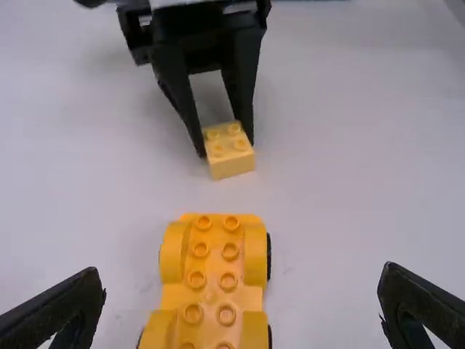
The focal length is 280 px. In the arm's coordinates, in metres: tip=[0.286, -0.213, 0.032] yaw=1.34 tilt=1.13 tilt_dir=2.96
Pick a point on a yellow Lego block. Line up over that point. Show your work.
Yellow Lego block: pixel (229, 150)
Spot straight below the gripper: (249, 314)
Gap right in the picture ≈ -0.011 m
Gap up in the picture ≈ 0.108 m
Picture right, in the arm's axes = (cos(yaw), sin(yaw)) = (cos(1.34), sin(1.34)) = (0.229, 0.973)
Picture up, in the arm's axes = (-sin(yaw), cos(yaw)) = (-0.973, 0.229)
Move = gap right × picture right + gap up × picture up = -0.011 × (0.229, 0.973) + 0.108 × (-0.973, 0.229) = (-0.108, 0.014) m
New position = tip + move = (0.286, -0.213) + (-0.108, 0.014) = (0.178, -0.199) m
Length of the move = √((-0.108)² + 0.014²) = 0.109 m
Lined up already (within 0.02 m)? 0.109 ≥ 0.02, so no
